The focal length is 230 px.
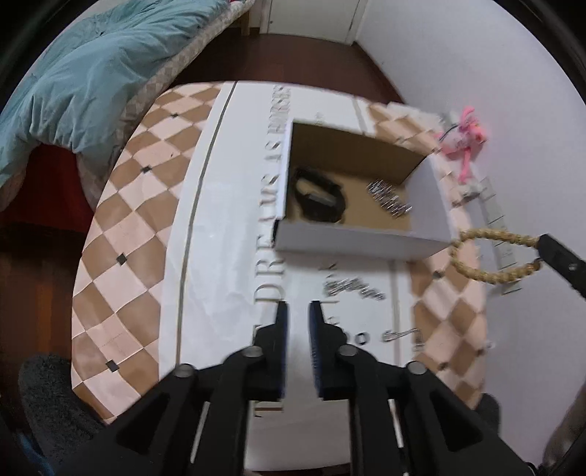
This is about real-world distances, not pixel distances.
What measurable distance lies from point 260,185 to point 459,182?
2.751 feet

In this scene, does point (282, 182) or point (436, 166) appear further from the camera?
point (436, 166)

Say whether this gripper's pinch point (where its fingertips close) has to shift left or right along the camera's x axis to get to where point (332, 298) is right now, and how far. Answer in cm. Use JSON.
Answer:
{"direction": "right", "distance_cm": 3.8}

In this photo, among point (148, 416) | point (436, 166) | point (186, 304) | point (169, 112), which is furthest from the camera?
point (436, 166)

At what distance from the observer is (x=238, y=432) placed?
1.74 inches

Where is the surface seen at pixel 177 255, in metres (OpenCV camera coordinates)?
(-0.120, 0.007, 0.208)

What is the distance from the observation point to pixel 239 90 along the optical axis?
31.4 cm

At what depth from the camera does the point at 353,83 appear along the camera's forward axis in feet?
3.867

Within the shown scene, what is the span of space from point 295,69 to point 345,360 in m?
1.626

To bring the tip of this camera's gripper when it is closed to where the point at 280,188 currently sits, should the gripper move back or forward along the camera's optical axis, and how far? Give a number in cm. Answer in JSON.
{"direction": "forward", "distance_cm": 4.0}

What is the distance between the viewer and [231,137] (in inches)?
10.70

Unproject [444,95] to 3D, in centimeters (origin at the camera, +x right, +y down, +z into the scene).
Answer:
(72.4, -74.8, 71.5)

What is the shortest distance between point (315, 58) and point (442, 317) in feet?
6.070

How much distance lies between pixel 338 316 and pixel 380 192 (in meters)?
0.167

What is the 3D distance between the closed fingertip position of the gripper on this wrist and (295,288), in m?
0.087

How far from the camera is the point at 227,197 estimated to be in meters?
0.240

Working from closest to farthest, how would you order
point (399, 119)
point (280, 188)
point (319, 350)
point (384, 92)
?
1. point (319, 350)
2. point (280, 188)
3. point (399, 119)
4. point (384, 92)

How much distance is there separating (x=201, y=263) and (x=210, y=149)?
0.154m

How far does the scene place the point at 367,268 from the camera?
23.7 centimetres

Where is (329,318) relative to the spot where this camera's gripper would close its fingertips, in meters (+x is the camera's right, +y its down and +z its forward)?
(0.035, 0.033, 0.082)

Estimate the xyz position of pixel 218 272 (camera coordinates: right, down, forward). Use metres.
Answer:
(-0.074, 0.023, 0.211)

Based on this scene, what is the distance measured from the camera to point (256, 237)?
9.04 inches

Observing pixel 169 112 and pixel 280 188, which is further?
pixel 169 112

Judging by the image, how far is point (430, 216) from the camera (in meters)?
0.226

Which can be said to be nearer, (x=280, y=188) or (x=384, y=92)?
(x=280, y=188)

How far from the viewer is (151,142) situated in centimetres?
25.2

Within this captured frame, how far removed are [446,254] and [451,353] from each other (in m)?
0.136
